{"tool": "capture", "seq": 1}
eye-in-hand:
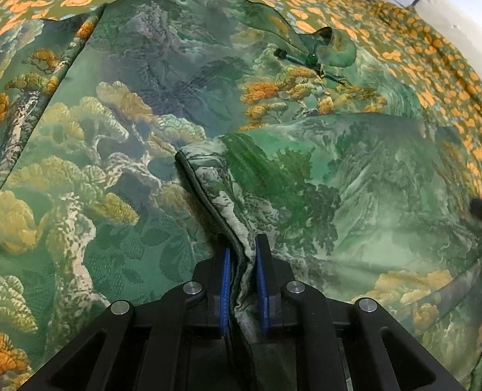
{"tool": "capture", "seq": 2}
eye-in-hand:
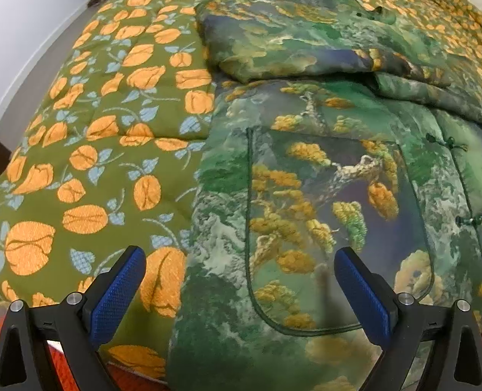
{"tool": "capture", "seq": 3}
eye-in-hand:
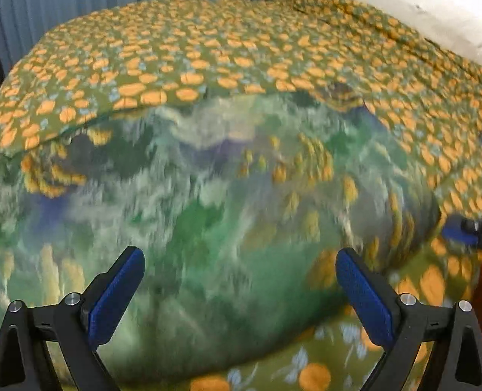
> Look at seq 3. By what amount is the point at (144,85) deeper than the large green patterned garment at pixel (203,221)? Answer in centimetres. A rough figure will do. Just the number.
21
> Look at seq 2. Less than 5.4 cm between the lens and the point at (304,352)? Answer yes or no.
no
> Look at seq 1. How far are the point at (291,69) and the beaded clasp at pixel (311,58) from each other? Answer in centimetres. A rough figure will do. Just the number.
3
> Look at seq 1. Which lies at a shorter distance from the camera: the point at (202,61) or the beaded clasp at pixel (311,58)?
point at (202,61)
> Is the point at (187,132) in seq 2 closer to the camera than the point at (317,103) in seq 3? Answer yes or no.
yes
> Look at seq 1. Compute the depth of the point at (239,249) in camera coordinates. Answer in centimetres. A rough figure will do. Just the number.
9
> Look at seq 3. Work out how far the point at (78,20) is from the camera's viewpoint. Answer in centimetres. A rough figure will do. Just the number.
77
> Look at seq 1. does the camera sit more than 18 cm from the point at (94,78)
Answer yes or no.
no
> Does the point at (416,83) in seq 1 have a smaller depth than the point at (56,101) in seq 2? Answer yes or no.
no
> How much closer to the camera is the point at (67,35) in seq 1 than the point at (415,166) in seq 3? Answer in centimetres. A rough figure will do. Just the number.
15
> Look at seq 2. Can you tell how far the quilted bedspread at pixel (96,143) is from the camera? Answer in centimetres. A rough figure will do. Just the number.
20
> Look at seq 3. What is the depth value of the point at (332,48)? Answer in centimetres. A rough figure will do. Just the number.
69
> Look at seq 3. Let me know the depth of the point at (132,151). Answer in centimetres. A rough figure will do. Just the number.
20
